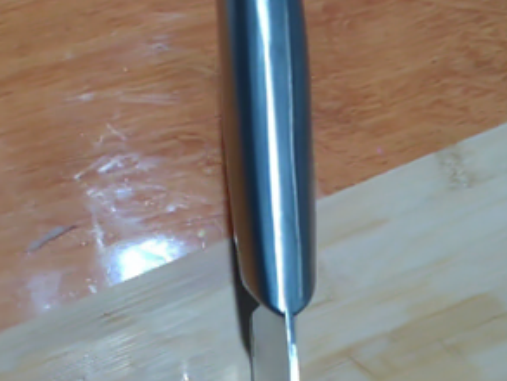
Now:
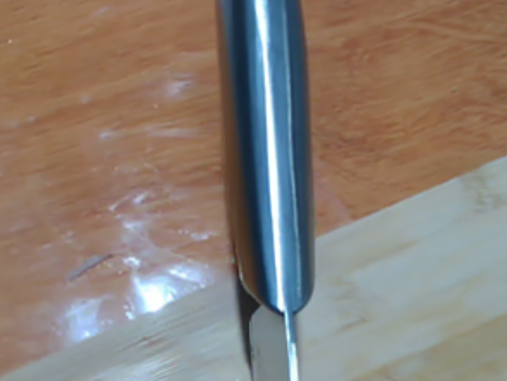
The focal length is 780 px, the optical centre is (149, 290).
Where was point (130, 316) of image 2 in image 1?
[93, 289]
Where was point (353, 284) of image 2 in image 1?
[321, 263]
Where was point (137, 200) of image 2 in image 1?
[103, 168]
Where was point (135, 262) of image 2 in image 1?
[99, 233]
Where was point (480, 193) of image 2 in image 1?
[455, 170]
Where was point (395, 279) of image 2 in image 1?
[364, 258]
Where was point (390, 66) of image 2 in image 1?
[369, 33]
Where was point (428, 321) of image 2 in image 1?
[395, 302]
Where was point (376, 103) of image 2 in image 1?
[353, 72]
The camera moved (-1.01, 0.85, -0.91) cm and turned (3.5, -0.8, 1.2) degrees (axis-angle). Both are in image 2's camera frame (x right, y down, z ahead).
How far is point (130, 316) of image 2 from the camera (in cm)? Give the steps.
Same point in image 1: (93, 289)
Lens distortion: small
Without the rotation = (93, 289) rotated by (-3.5, 0.8, -1.2) degrees = (104, 338)
Disparity in x = 104 − 130 = -26 px
Pixels from centre = 104 − 149 = -45 px
Depth = (focal length × move right − pixels from centre × move ahead) / disparity = (780 × (-1.01) − (-45) × (-0.91)) / (-26) = (-787.8 − 40.95) / (-26) = -828.75 / (-26) = 31.9 cm
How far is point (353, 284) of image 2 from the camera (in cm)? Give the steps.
Same point in image 1: (321, 263)
Lens distortion: small
Without the rotation = (321, 263) rotated by (-3.5, 0.8, -1.2) degrees = (332, 307)
Disparity in y = 307 − 284 = 23 px
Pixels from centre = 307 − 290 = 17 px
Depth = (focal length × move down − pixels from centre × move ahead) / disparity = (780 × 0.85 − 17 × (-0.91)) / 23 = (663 − (-15.47)) / 23 = 678.47 / 23 = 29.5 cm
